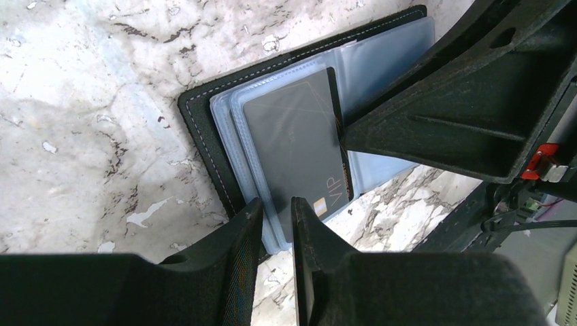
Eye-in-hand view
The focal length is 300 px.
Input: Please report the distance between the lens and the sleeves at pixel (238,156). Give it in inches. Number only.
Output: 5.4
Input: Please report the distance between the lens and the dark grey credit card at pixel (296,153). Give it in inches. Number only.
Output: 6.0
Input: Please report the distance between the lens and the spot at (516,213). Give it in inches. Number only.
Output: 13.8
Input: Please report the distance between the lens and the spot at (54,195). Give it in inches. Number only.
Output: 4.4
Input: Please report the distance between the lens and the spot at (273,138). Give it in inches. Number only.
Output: 5.6
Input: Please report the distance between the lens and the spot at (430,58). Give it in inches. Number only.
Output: 5.8
